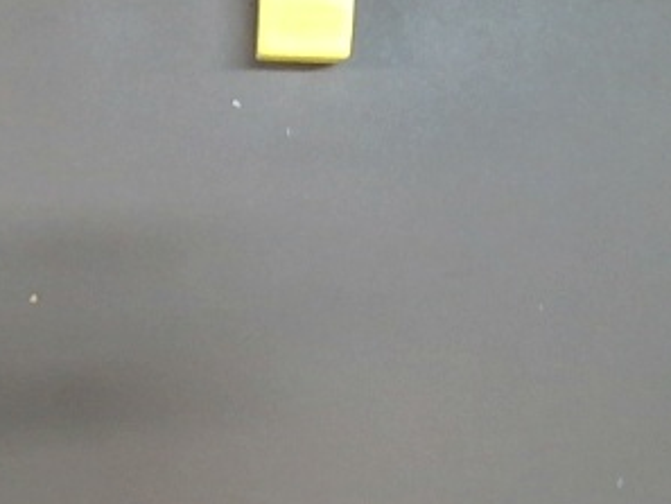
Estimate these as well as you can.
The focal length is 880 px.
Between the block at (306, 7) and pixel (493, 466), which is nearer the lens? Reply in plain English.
The nearer to the camera, of pixel (493, 466) and the block at (306, 7), is the block at (306, 7).
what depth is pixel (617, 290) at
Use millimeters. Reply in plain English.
Pixel (617, 290) appears at a camera distance of 563 mm.
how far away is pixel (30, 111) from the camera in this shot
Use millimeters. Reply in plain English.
Pixel (30, 111) has a depth from the camera of 508 mm.
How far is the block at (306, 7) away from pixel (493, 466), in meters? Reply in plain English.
The direct distance between the block at (306, 7) and pixel (493, 466) works out to 0.305 m.
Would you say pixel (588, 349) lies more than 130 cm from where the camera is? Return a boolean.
False
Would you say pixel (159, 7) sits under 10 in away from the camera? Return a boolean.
False
